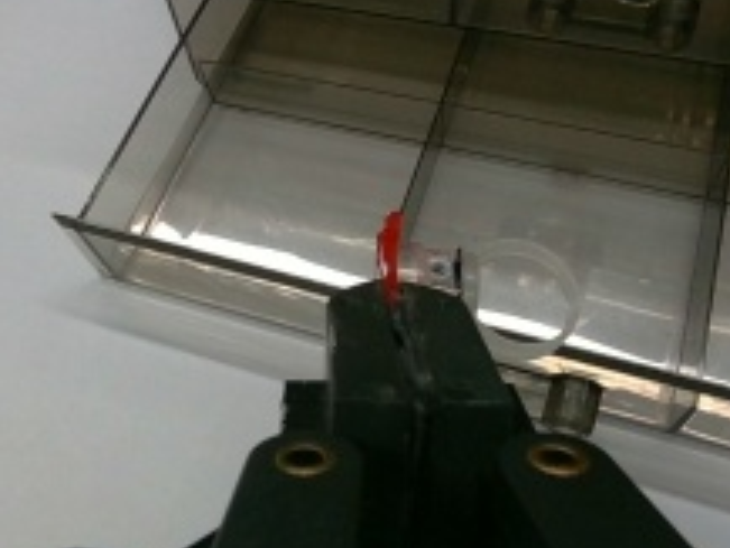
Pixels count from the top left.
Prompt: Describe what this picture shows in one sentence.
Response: A black gripper holds a small item with a red part and a clear ring in front of a transparent, smoky-tinted tray with dividers on a pale surface.

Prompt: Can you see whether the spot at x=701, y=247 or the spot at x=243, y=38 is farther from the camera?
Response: The spot at x=243, y=38.

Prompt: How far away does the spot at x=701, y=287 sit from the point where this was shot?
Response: ~18.4 cm.

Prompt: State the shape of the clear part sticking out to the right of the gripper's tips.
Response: It is shaped like a round ring.

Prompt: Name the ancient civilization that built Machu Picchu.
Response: The Inca

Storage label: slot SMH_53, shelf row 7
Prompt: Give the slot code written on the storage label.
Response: The slot code is SMH_53.

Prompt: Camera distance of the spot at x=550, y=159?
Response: ~21.0 cm.

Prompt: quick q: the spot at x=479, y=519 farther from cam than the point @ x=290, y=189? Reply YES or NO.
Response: NO.

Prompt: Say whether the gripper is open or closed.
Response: The gripper is closed, or very nearly so, with its jaws pressed together.

